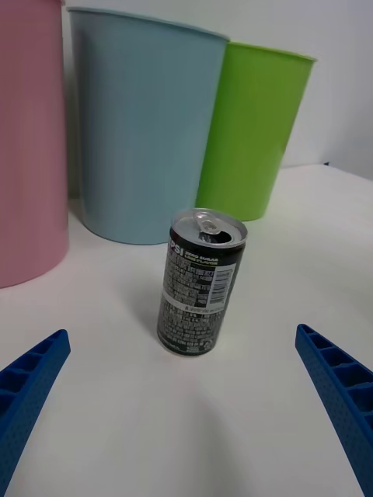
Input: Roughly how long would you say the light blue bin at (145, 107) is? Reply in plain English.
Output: close to 221 millimeters
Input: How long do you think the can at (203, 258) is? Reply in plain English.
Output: Around 112 millimeters long.
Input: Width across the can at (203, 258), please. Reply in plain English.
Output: Probably around 48 millimeters.
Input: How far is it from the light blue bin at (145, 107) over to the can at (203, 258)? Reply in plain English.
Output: About 177 millimeters apart.
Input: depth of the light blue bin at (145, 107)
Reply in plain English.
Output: Its depth is about 287 millimeters.
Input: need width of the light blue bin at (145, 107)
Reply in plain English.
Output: I'd estimate 139 millimeters.
